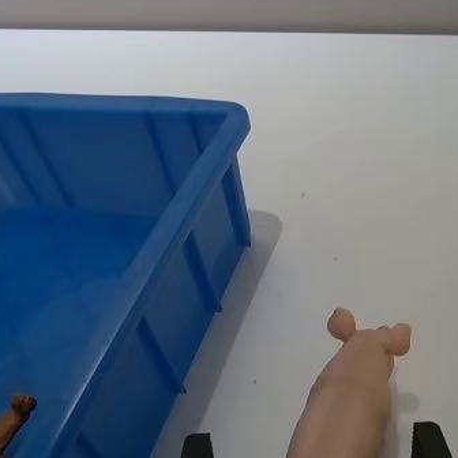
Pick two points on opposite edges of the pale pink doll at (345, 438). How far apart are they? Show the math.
Physical span ~ 2.8 cm
Endpoints: (294, 426), (381, 448)
Span in pixels = sqrt((381 - 294)**2 + (448 - 426)**2) = 90 px
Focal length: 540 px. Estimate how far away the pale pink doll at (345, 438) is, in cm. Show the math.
Depth = focal length * physical span / span in pixels = 540 * 2.8 / 90 = 16.8 cm
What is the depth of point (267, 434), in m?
0.219
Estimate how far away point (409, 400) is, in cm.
22.3
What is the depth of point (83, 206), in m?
0.319
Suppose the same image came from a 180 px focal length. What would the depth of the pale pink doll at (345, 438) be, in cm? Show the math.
Depth = focal length * physical span / span in pixels = 180 * 2.8 / 90 = 5.6 cm
